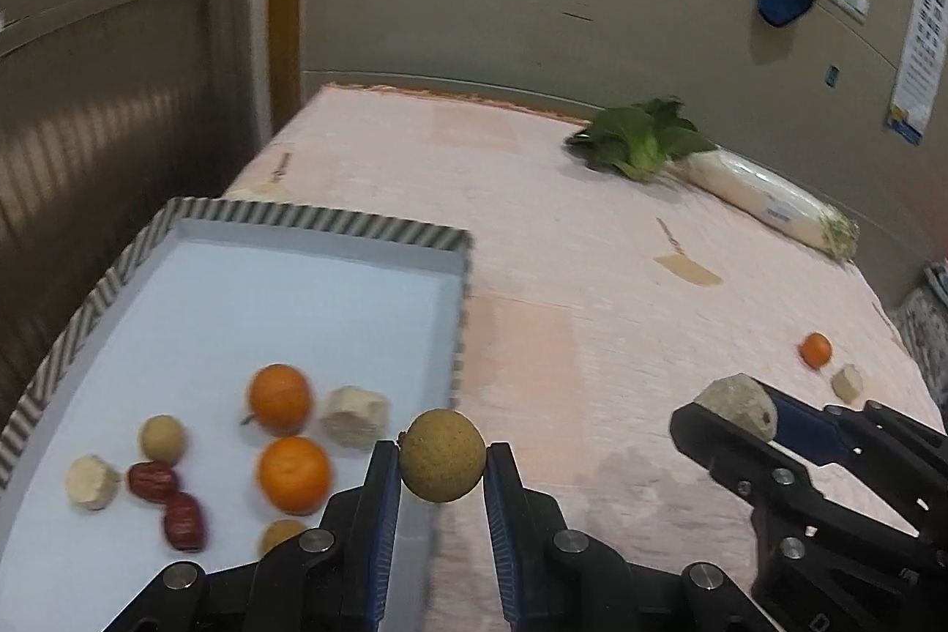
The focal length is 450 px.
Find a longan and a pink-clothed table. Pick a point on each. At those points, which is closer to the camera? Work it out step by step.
Longan: pixel (443, 464), depth ≈ 10.8 cm
Pink-clothed table: pixel (555, 254), depth ≈ 34.7 cm
Depths: 10.8 < 34.7
Answer: longan
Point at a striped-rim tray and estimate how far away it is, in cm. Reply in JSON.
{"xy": [102, 304], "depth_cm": 22.3}
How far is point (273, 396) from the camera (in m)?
0.198
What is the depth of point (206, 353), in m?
0.242
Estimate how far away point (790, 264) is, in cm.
42.5
